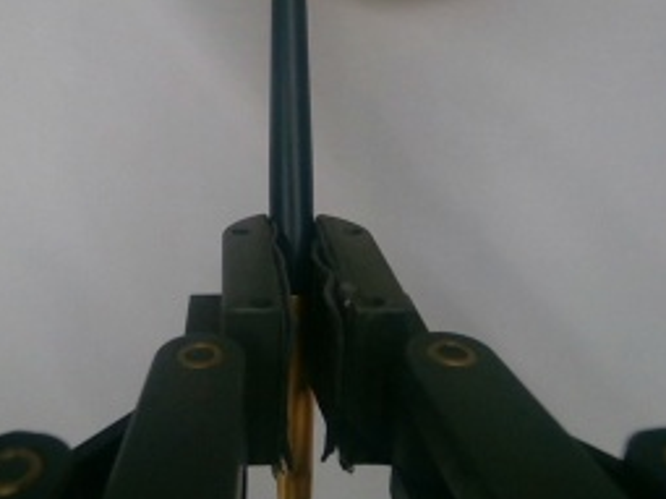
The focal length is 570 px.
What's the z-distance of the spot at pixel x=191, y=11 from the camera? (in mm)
193 mm
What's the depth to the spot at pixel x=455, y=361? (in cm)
6.9 cm
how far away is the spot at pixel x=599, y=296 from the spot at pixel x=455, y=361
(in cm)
14.9 cm
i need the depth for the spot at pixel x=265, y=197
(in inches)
7.4 in
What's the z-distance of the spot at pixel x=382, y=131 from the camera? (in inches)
7.7 in
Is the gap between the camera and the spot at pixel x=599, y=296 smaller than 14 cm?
no
